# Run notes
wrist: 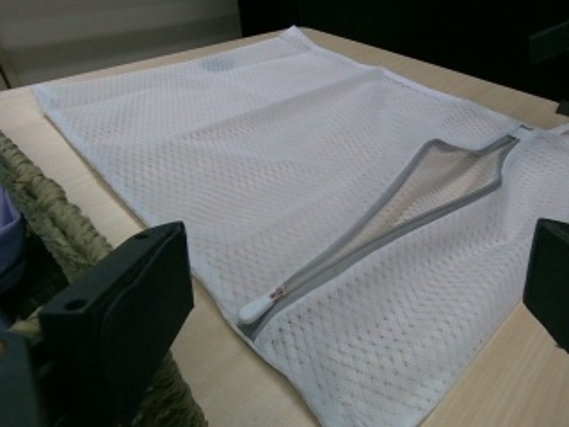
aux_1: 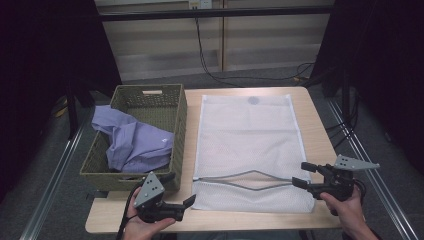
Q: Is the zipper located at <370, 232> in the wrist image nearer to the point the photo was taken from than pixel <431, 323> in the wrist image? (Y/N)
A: N
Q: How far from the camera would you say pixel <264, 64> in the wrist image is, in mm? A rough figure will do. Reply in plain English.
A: Approximately 538 millimetres.
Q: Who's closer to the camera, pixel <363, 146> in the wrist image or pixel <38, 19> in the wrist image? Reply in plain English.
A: The closer one is pixel <363, 146> in the wrist image.
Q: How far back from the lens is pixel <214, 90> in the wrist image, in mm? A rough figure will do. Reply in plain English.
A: Approximately 472 millimetres.
